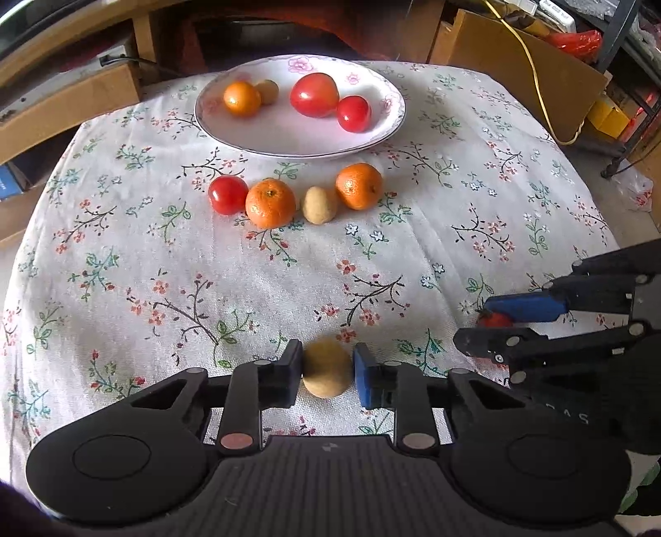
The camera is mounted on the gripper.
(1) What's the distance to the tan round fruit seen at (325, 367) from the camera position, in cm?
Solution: 14.0
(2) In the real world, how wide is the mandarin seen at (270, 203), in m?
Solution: 0.033
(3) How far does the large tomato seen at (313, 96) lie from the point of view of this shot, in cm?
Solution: 22.8
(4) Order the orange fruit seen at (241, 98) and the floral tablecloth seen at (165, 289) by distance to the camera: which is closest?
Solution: floral tablecloth
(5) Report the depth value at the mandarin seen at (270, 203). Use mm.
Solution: 186
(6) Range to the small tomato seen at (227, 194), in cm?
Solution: 18.9
